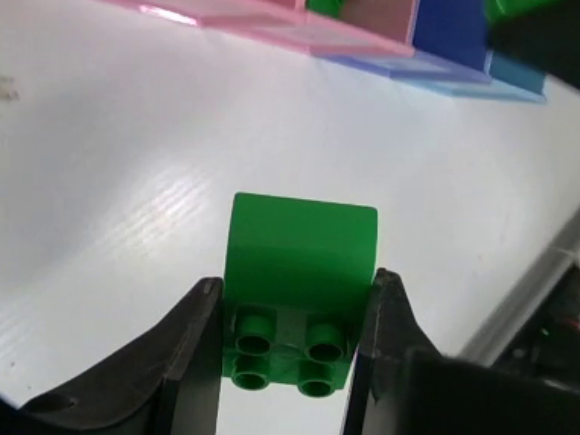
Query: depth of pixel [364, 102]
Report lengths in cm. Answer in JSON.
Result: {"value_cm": 38.9}
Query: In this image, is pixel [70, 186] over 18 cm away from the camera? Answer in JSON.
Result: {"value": true}
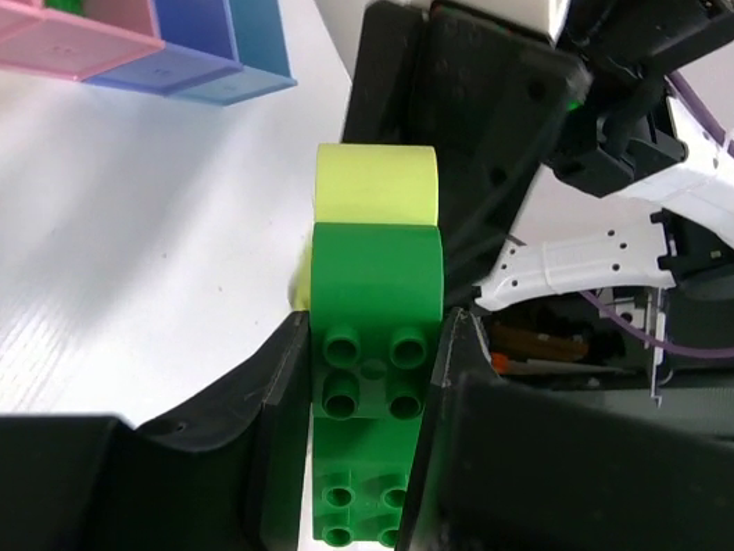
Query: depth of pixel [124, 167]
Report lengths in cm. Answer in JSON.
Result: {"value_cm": 36.5}
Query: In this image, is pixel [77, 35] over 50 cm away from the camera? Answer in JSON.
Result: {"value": false}
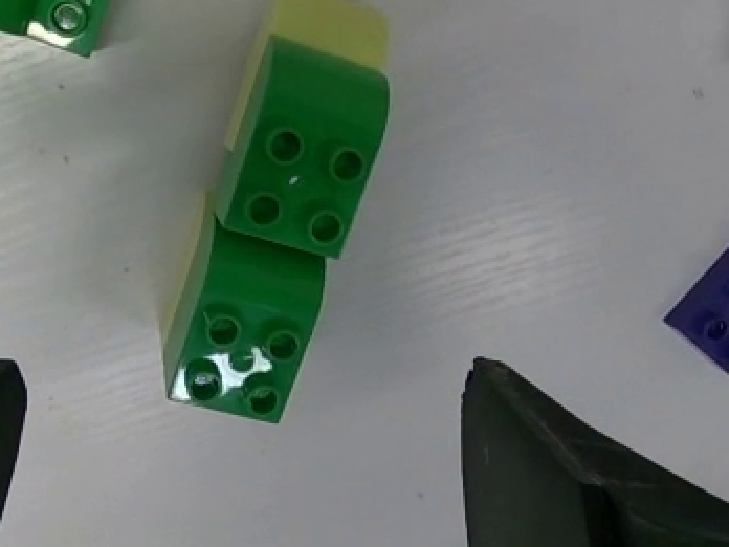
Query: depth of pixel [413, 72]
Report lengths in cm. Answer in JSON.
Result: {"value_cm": 25.0}
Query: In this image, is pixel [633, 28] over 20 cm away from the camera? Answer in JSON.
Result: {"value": true}
